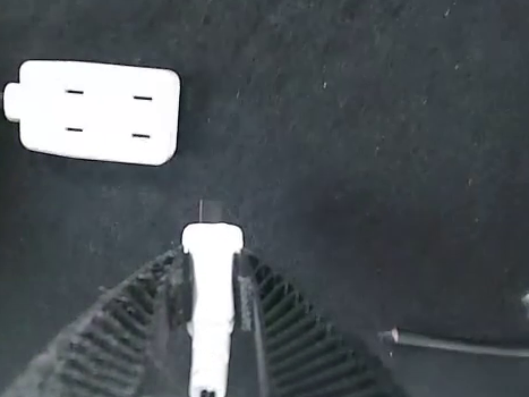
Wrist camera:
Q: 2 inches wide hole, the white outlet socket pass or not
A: yes
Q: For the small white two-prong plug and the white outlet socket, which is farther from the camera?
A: The white outlet socket is the farther one.
